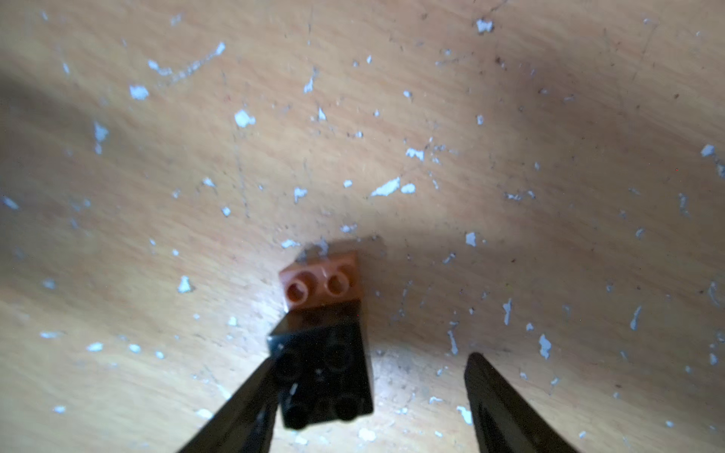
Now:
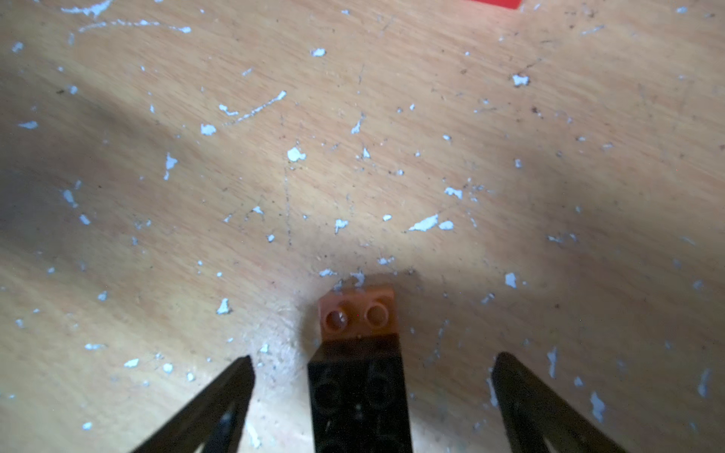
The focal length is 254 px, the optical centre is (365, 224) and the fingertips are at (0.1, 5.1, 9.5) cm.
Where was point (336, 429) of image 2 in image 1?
[298, 392]
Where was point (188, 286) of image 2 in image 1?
[144, 267]
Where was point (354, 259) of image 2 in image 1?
[316, 228]
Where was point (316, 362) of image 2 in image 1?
[277, 334]
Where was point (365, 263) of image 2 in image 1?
[328, 232]
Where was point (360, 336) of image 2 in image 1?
[323, 305]
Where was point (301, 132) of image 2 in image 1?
[247, 93]
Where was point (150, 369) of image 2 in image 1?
[117, 351]
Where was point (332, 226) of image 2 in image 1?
[291, 195]
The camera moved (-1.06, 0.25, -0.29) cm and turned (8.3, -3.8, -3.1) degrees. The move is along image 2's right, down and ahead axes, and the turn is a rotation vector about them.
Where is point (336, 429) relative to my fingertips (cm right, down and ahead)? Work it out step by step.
Same point in image 1: (298, 392)
Lens distortion: small
Without the rotation = (298, 392) rotated by (-8.3, 3.8, 3.1) degrees = (298, 443)
Disparity in x = 298 − 336 = -38 px
Pixels from centre = 298 − 365 = -67 px
Depth = (focal length × move right − pixels from centre × move ahead) ÷ disparity = (254 × (-1.06) − (-67) × (-0.29)) ÷ (-38) = (-269.24 − 19.43) ÷ (-38) = -288.67 ÷ (-38) = 7.6 cm
Right of the camera ≈ -0.9 cm
Down from the camera ≈ 5.7 cm
Offset = (right, down, depth) − fingertips = (-0.9, 5.7, 7.6) − (0.1, 5.1, 9.5) = (-1.0, 0.6, -1.9) cm
Would the fingertips close on that exact spot? yes
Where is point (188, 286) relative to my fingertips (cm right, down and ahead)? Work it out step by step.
Same point in image 1: (144, 267)
Lens distortion: small
Without the rotation = (144, 267) rotated by (-8.3, 3.8, 3.1) degrees = (163, 291)
Disparity in x = 163 − 188 = -25 px
Pixels from centre = 163 − 365 = -202 px
Depth = (focal length × move right − pixels from centre × move ahead) ÷ disparity = (254 × (-1.06) − (-202) × (-0.29)) ÷ (-25) = (-269.24 − 58.58) ÷ (-25) = -327.82 ÷ (-25) = 13.1 cm
Right of the camera ≈ -9.2 cm
Down from the camera ≈ 3.0 cm
Offset = (right, down, depth) − fingertips = (-9.2, 3.0, 13.1) − (0.1, 5.1, 9.5) = (-9.3, -2.1, 3.6) cm
Would the fingertips close on that exact spot? no
